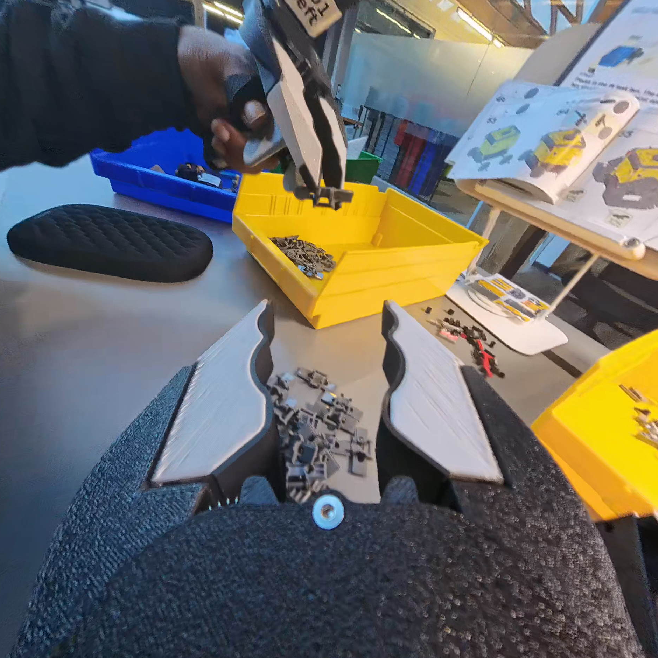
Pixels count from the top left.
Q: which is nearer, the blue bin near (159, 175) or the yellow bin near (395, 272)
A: The yellow bin.
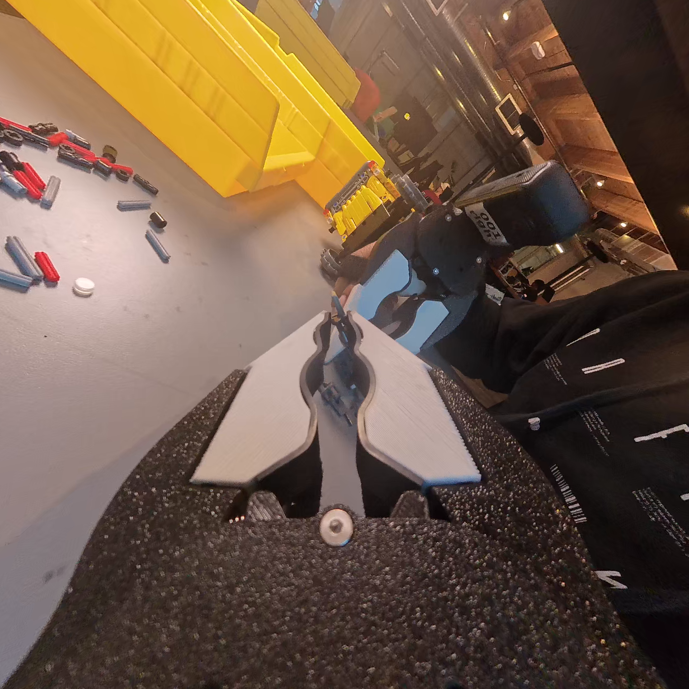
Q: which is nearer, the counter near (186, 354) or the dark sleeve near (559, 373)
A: The counter.
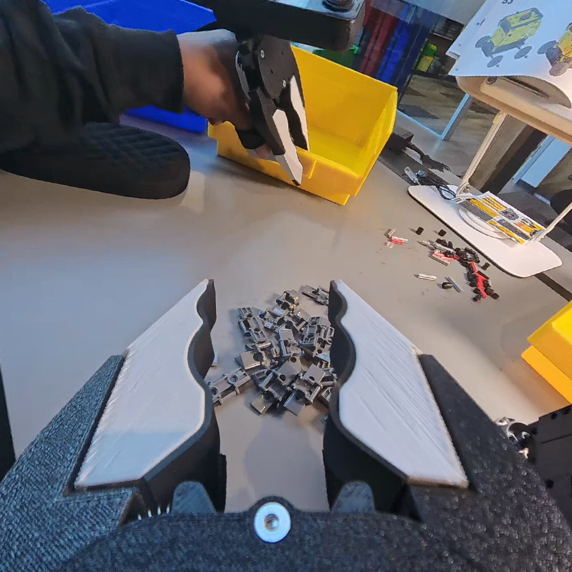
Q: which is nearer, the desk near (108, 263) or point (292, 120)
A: The desk near (108, 263).
